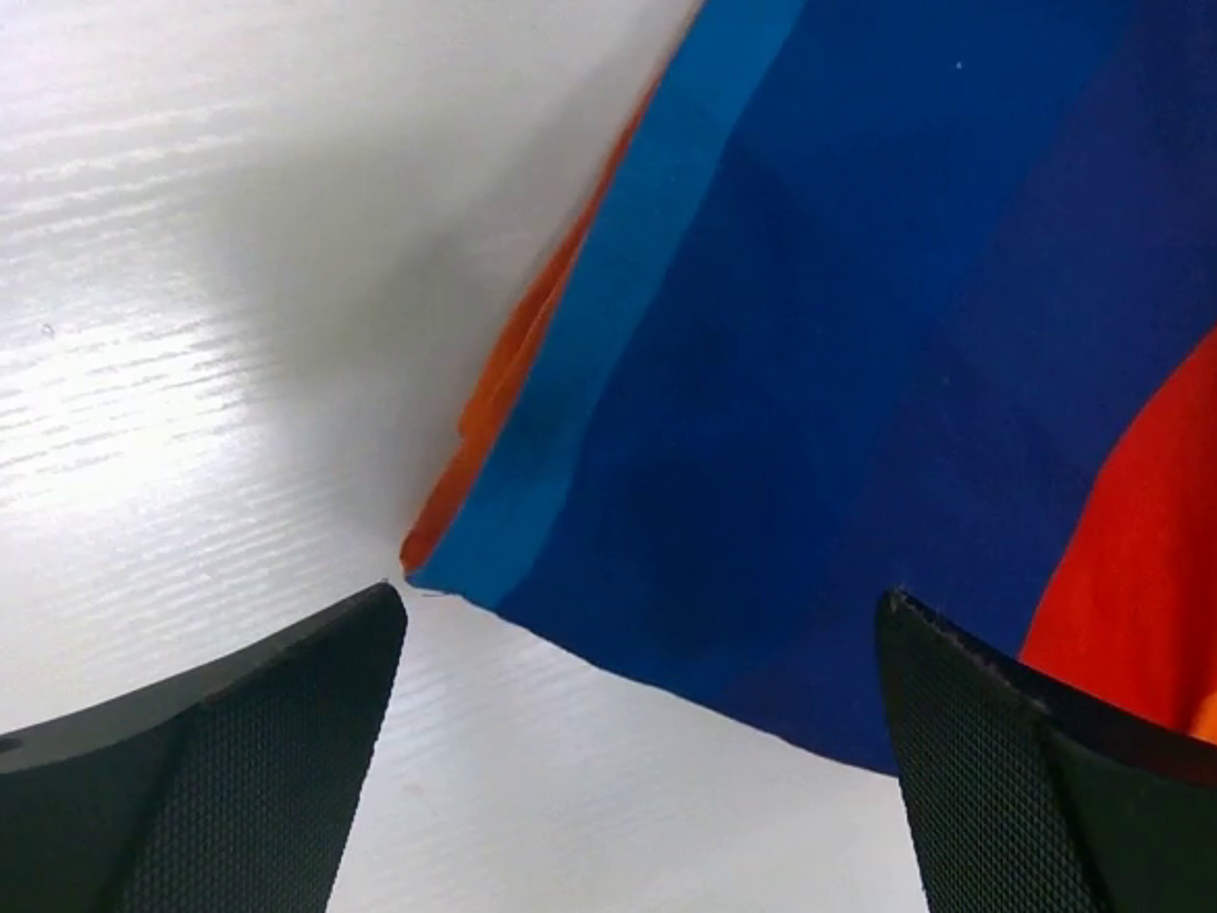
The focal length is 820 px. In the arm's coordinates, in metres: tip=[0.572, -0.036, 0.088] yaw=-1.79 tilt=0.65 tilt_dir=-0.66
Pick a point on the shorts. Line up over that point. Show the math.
Shorts: at (895, 375)
Spot straight below the gripper: (567, 503)
Offset right in the image ≈ 0.091 m
Offset up in the image ≈ 0.029 m
Image right, in the arm's axes = (cos(yaw), sin(yaw)) = (cos(-1.79), sin(-1.79)) = (-0.217, -0.976)
Image up, in the arm's axes = (-sin(yaw), cos(yaw)) = (0.976, -0.217)
Move = offset right × image right + offset up × image up = 0.091 × (-0.217, -0.976) + 0.029 × (0.976, -0.217) = (0.009, -0.095) m
Target = tip + move = (0.572, -0.036) + (0.009, -0.095) = (0.581, -0.131) m
Length of the move = √(0.009² + (-0.095)²) = 0.095 m
Lined up before moving (within 0.02 m)? 0.095 ≥ 0.02, so no
